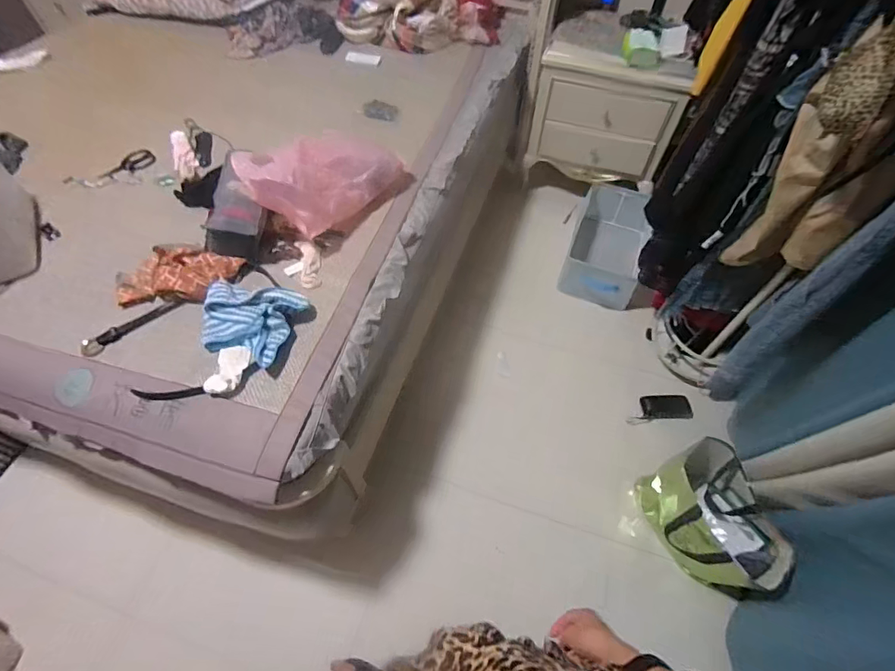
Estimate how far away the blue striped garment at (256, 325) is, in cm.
96.1
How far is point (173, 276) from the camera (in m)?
0.98
